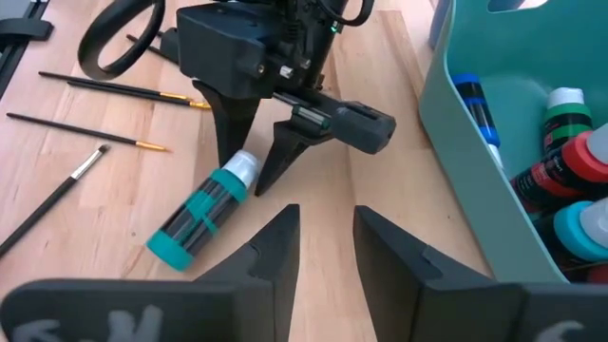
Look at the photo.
> Where would the green paint bottle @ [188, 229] be in the camera's coordinate system (x right, y up, z backward)? Give x, y, z in millimeters.
(-78, -39, -212)
